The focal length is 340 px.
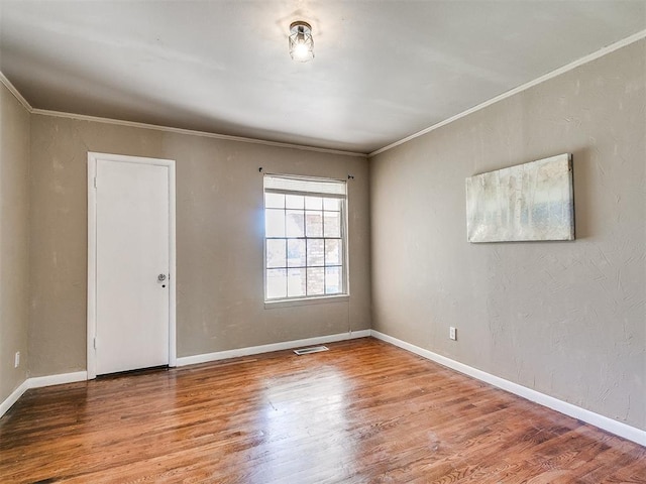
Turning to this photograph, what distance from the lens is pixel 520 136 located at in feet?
9.56

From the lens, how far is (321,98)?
9.93 feet

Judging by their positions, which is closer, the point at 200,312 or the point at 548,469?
the point at 548,469

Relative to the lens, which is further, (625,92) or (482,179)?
(482,179)

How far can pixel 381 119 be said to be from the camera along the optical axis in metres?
3.56

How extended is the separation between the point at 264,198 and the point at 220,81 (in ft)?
5.64

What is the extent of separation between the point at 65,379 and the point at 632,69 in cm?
519

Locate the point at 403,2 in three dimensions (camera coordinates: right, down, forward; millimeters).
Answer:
(429, -1282, 1843)

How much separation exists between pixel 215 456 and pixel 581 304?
2704 mm

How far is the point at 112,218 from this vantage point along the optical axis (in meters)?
3.50

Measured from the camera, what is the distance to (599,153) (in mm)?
2396

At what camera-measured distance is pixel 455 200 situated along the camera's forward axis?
3.56 m

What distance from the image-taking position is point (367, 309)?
4914 mm

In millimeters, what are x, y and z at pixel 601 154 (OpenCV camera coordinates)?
(1925, -604, 2385)

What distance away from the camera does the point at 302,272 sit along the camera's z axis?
14.9 feet

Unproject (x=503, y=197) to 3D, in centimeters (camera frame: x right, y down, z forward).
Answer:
(156, -39, 298)

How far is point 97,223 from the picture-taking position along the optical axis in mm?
3439

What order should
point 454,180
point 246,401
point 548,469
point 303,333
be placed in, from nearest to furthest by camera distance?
1. point 548,469
2. point 246,401
3. point 454,180
4. point 303,333

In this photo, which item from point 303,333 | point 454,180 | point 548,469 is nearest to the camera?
point 548,469

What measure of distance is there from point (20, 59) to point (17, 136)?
2.75ft

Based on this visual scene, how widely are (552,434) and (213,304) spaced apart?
3298 mm

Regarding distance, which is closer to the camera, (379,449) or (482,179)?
(379,449)

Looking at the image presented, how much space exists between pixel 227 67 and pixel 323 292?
302 cm
